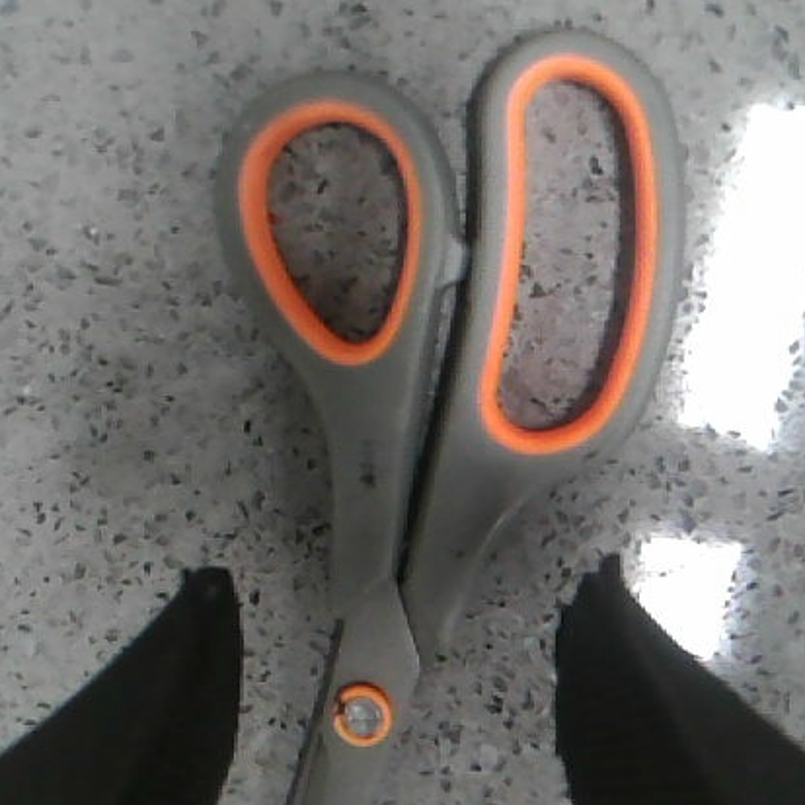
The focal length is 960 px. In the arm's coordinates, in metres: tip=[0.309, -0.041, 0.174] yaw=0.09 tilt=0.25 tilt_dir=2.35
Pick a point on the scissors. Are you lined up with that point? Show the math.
Scissors: pixel (427, 498)
Where the gripper would land: (440, 517)
Gap right in the image ≈ -0.002 m
Gap up in the image ≈ 0.003 m
Image right, in the arm's axes = (cos(yaw), sin(yaw)) = (cos(0.09), sin(0.09)) = (0.996, 0.090)
Image up, in the arm's axes = (-sin(yaw), cos(yaw)) = (-0.090, 0.996)
Move = gap right · image right + gap up · image up = -0.002 · (0.996, 0.090) + 0.003 · (-0.090, 0.996) = (-0.002, 0.003) m
Target = tip + move = (0.309, -0.041) + (-0.002, 0.003) = (0.307, -0.038) m
Length of the move = √((-0.002)² + 0.003²) = 0.004 m
Lined up (within 0.02 m)? 0.004 < 0.02, so yes
